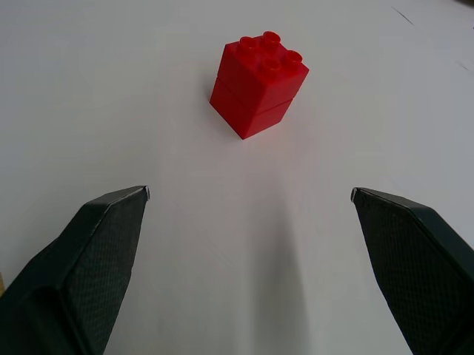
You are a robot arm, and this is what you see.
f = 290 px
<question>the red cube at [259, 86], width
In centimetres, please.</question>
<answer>around 5.0 cm</answer>
